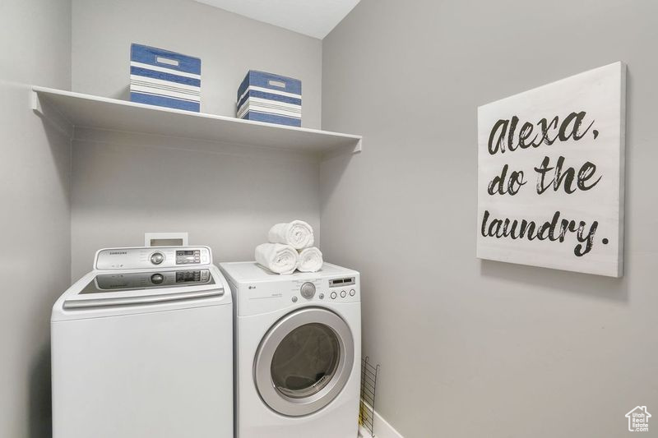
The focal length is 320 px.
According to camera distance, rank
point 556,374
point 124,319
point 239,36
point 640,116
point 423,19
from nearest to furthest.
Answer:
point 640,116, point 556,374, point 124,319, point 423,19, point 239,36

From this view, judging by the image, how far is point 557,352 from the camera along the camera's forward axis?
3.40 feet

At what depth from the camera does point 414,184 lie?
1600 mm

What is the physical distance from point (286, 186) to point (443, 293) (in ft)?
4.56

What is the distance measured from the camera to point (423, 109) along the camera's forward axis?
1.55 m

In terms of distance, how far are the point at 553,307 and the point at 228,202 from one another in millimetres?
1876

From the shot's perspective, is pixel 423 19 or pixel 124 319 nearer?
pixel 124 319

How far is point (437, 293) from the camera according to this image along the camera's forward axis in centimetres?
148

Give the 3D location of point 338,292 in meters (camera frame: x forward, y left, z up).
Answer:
(1.69, -0.05, -0.39)

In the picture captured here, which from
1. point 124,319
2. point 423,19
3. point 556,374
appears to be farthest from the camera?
point 423,19

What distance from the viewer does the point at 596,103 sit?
919mm

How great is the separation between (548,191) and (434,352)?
2.85 ft

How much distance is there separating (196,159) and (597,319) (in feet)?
7.01

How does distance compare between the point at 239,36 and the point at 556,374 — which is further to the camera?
the point at 239,36

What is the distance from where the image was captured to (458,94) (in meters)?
1.37

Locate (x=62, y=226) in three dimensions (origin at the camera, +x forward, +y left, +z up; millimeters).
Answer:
(1660, 1369, -38)

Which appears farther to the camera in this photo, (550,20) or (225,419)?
(225,419)

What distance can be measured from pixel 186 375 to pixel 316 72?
85.4 inches

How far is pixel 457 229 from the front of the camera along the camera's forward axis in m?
1.38

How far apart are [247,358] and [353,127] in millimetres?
1471

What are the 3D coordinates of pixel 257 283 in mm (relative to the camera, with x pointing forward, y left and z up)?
(1518, 337, -301)

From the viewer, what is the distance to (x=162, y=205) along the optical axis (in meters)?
2.04

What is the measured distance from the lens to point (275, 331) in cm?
153
